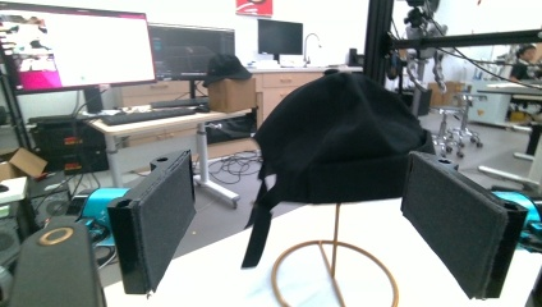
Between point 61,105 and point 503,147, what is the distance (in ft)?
14.964

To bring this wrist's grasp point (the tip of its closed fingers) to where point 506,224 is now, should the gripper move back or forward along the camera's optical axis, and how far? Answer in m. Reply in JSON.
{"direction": "back", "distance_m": 0.051}

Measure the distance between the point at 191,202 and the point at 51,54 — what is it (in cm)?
152.8

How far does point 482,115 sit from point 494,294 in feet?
17.827

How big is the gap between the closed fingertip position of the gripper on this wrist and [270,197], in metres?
0.156

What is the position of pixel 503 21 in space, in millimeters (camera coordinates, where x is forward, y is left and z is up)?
(3678, -3118, 1755)

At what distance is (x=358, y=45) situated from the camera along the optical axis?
13.473ft

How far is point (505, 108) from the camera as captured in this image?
423.4 centimetres

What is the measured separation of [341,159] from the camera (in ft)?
0.716

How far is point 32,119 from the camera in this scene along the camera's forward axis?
2111 mm

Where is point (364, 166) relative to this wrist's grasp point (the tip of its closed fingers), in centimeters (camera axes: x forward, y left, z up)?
(9.9, -6.2, -0.4)

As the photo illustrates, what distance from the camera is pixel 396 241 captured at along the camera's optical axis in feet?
1.419

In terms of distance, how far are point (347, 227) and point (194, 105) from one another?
1.402 metres

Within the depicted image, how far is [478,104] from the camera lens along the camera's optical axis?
4.340 m

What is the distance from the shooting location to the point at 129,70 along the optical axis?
4.754 ft

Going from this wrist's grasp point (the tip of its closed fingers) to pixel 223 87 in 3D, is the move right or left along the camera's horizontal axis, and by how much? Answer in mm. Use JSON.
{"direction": "left", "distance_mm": 261}

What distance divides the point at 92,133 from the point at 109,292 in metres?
2.305

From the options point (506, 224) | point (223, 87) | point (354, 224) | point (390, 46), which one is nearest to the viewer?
point (506, 224)

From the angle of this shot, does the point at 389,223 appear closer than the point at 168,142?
Yes

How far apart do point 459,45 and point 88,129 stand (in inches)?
98.13

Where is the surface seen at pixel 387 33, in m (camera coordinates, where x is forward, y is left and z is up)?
(1.223, -0.525, 0.526)

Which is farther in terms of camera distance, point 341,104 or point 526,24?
point 526,24

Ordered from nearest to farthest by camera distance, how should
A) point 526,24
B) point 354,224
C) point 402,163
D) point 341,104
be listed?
point 402,163, point 341,104, point 354,224, point 526,24

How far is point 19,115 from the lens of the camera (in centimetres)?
215.6

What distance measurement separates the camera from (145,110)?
5.081 ft

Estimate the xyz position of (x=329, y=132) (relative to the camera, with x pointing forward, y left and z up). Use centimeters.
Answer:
(24.0, -5.1, 1.7)
